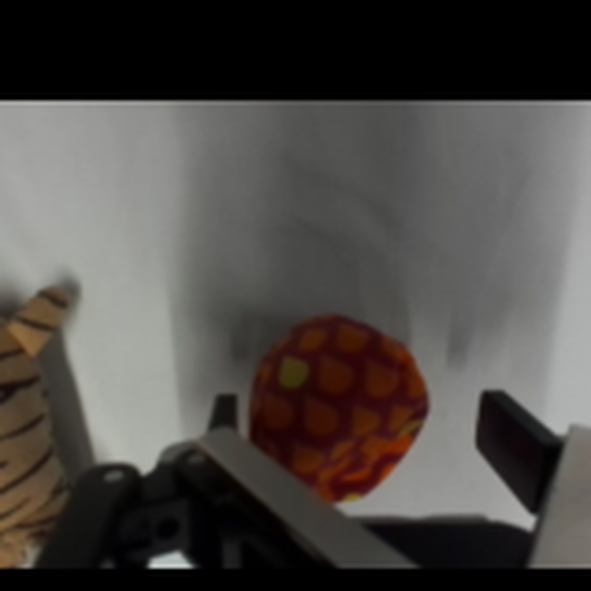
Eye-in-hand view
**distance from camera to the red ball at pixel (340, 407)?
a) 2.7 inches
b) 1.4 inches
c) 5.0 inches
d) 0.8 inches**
c)

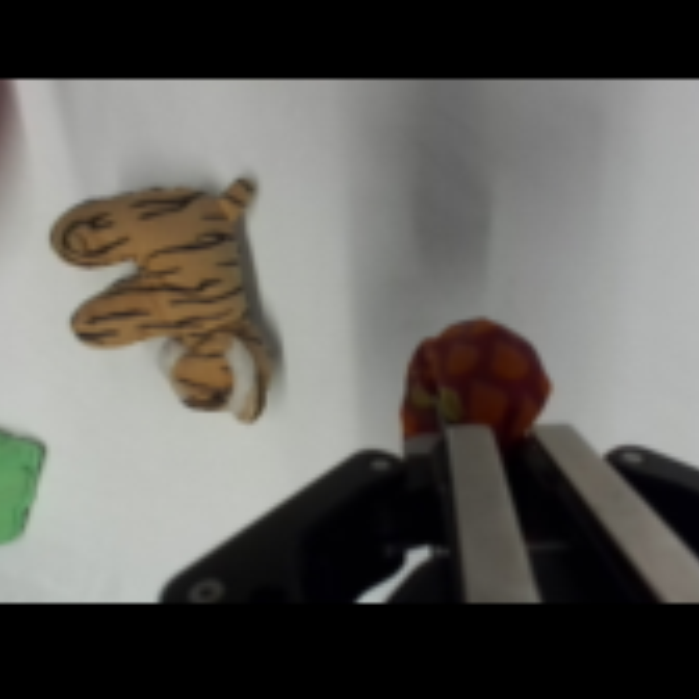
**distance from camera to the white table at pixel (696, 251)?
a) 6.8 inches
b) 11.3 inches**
b)

